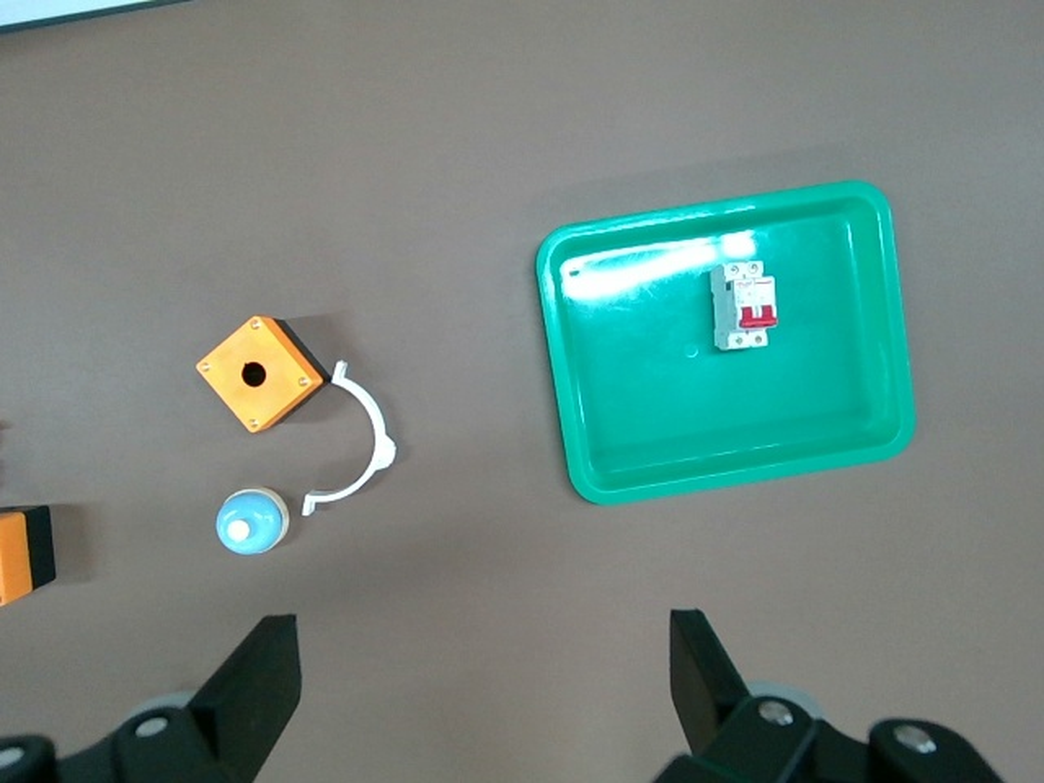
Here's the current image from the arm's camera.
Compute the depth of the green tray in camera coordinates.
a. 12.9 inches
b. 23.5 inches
b
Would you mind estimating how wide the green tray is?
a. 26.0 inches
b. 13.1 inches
b
